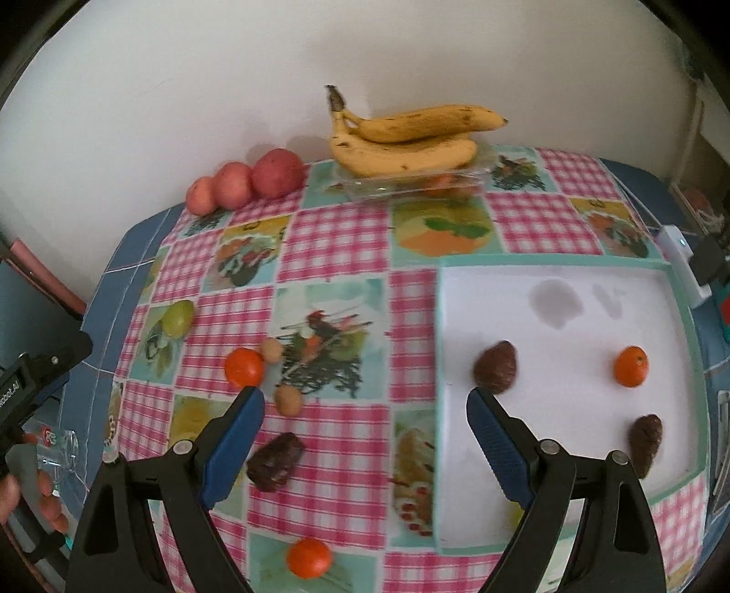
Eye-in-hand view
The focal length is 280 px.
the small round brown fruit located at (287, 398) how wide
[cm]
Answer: Approx. 2.5 cm
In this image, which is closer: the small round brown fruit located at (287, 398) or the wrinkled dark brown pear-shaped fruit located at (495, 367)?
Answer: The wrinkled dark brown pear-shaped fruit
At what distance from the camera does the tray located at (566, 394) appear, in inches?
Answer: Approx. 7.0 in
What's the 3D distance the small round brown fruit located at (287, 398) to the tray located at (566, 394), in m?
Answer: Approx. 0.228 m
